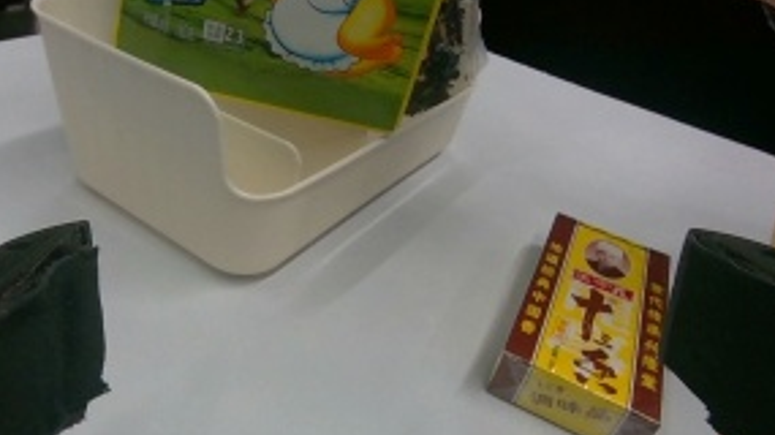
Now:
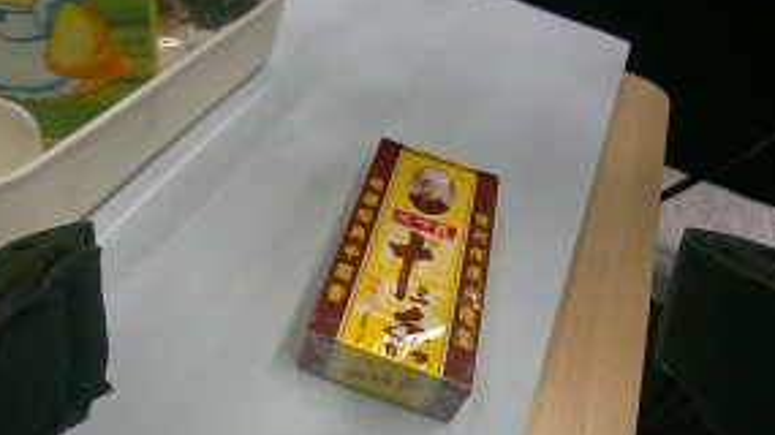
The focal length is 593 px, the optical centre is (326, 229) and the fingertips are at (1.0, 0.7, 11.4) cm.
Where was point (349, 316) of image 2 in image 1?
[541, 346]
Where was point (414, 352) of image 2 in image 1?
[602, 383]
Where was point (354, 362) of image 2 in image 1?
[545, 388]
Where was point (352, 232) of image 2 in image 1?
[537, 282]
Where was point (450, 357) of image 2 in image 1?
[636, 393]
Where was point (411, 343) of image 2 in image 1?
[599, 377]
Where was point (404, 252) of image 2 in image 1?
[586, 304]
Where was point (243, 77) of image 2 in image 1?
[429, 157]
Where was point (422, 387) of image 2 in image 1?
[609, 418]
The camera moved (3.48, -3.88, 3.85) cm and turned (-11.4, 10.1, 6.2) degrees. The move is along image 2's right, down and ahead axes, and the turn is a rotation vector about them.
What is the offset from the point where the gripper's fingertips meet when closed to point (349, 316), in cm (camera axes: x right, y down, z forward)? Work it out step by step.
In image 1: (541, 346)
Lens distortion: small
Without the rotation = (541, 346) rotated by (11.4, -10.1, -6.2) degrees = (431, 207)
Parallax in y = 207 - 316 = -109 px
Pixels from centre = 207 - 229 = -22 px
Depth = (focal length × move down - pixels from centre × move ahead) / parallax = (593 × (-3.88) - (-22) × 3.85) / (-109) = (-2300.84 - (-84.7)) / (-109) = -2216.14 / (-109) = 20.3 cm
Right of the camera = (x - centre x) × depth / focal length = (349 - 326) × 20.3 / 593 = 0.8 cm
Down from the camera = (y - centre y) × depth / focal length = (316 - 229) × 20.3 / 593 = 3.0 cm
From the fingertips = (right, down, depth) - fingertips = (0.8, 3.0, 20.3) - (1.0, 0.7, 11.4) = (-0.2, 2.3, 8.9) cm
Between the fingers? no
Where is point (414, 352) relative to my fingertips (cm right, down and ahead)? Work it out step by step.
In image 1: (602, 383)
Lens distortion: small
Without the rotation = (602, 383) rotated by (11.4, -10.1, -6.2) degrees = (485, 234)
Parallax in y = 234 - 352 = -118 px
Pixels from centre = 234 - 229 = 5 px
Depth = (focal length × move down - pixels from centre × move ahead) / parallax = (593 × (-3.88) - 5 × 3.85) / (-118) = (-2300.84 - 19.25) / (-118) = -2320.09 / (-118) = 19.7 cm
Right of the camera = (x - centre x) × depth / focal length = (414 - 326) × 19.7 / 593 = 2.9 cm
Down from the camera = (y - centre y) × depth / focal length = (352 - 229) × 19.7 / 593 = 4.1 cm
From the fingertips = (right, down, depth) - fingertips = (2.9, 4.1, 19.7) - (1.0, 0.7, 11.4) = (1.9, 3.4, 8.3) cm
Between the fingers? no
